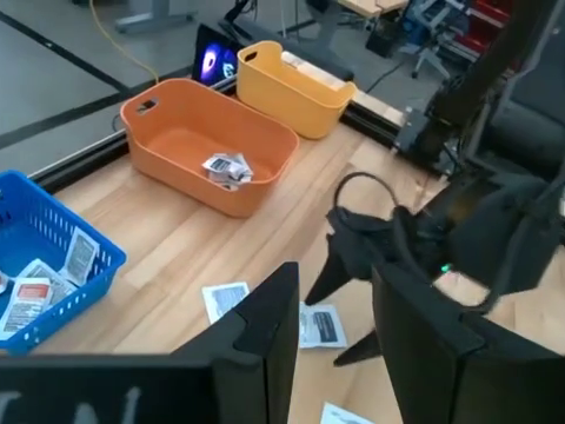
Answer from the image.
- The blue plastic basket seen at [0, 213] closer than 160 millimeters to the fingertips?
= no
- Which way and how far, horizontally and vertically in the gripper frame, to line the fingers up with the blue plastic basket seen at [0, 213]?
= left by 304 millimeters, down by 68 millimeters
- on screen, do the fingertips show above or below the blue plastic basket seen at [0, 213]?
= below
